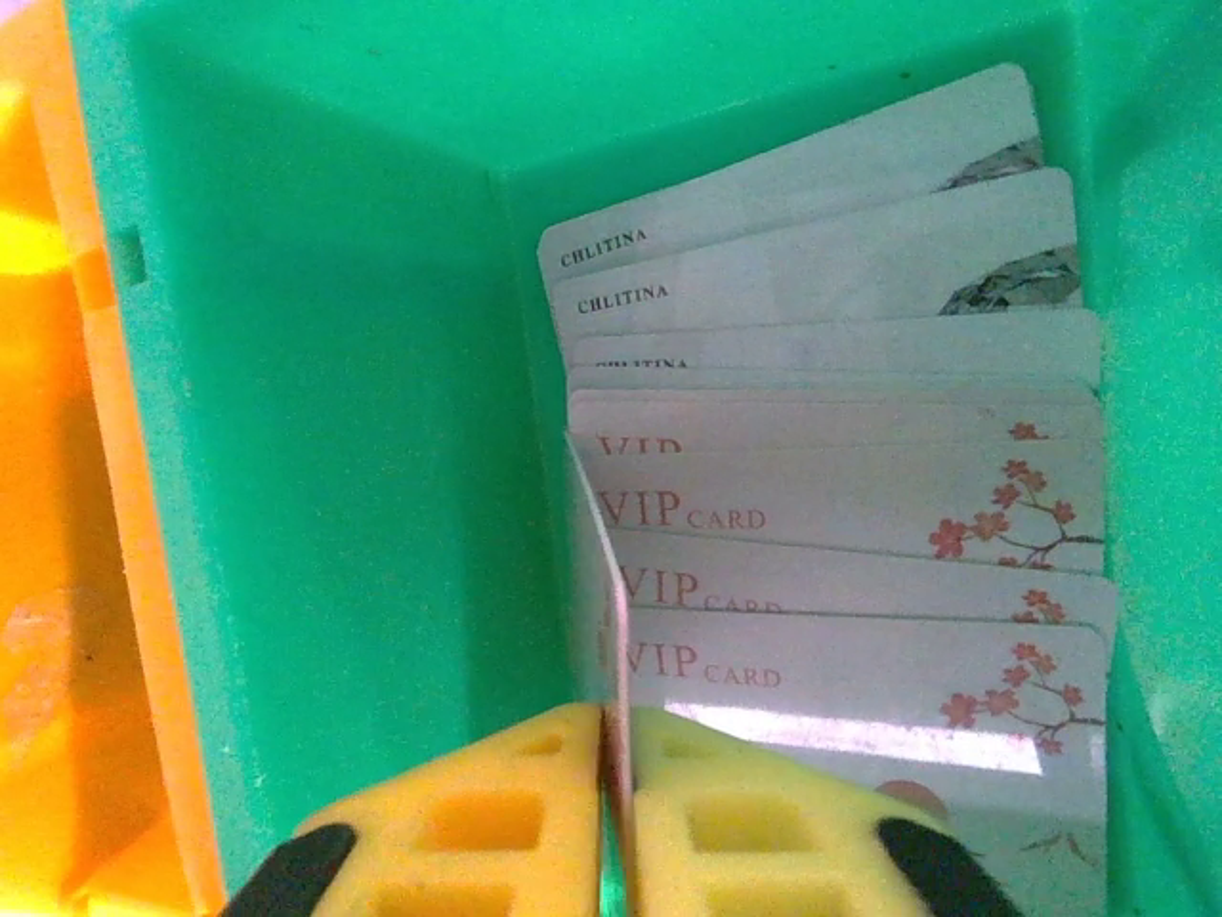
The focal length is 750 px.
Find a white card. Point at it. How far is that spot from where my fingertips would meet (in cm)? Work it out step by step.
Where the fingertips would meet: at (614, 744), depth ≈ 9.3 cm
White card: at (940, 138), depth ≈ 11.2 cm
Forward = object depth − fingertip depth = 11.2 − 9.3 = 1.9 cm
Right of the fingertips ≈ 5.0 cm
Down from the fingertips ≈ -8.4 cm
Distance = √(forward² + right² + down²) = √(1.9² + 5.0² + (-8.4)²) = 10.0 cm
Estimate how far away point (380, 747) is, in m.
0.108
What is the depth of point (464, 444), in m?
0.131
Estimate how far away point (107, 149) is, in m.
0.086
